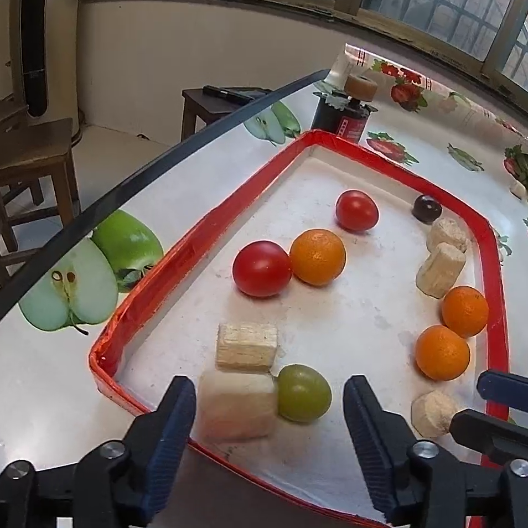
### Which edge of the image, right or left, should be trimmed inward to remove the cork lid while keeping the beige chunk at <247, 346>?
right

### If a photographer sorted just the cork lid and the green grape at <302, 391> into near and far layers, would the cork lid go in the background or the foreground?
the background

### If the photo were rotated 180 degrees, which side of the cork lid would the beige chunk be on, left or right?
right

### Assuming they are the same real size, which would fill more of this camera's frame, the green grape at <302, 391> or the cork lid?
the green grape

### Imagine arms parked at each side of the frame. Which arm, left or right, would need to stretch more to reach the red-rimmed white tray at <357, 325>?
left

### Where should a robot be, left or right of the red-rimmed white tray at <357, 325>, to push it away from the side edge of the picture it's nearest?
right

